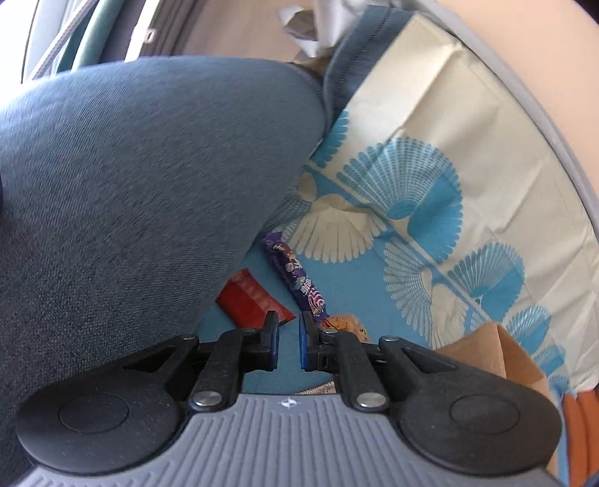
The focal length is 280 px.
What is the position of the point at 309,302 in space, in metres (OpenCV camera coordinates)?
(0.019, 0.058, 0.306)

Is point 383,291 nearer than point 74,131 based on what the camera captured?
No

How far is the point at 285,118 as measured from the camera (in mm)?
256

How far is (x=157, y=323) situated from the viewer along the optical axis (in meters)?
0.097

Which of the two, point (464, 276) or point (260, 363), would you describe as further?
point (464, 276)

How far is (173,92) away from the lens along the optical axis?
0.137 meters

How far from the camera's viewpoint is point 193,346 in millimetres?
90

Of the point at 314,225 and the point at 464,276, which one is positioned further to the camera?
the point at 464,276

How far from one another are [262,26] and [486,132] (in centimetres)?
57.6

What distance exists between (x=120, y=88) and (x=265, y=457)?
0.164 metres

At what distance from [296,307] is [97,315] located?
0.848 feet

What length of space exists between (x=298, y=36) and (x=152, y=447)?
0.629 m

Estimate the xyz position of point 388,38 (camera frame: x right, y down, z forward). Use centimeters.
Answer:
(16.8, -36.9, 35.9)

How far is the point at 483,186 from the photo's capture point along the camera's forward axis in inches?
17.15

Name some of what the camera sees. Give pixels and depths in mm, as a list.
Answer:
- purple wrapped bar [296, 278]: 313 mm
- red packet [251, 300]: 282 mm
- blue sofa armrest [131, 187]: 94 mm

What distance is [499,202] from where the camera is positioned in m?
0.440

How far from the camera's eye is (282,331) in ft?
0.945

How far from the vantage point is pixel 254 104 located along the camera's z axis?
0.209 m
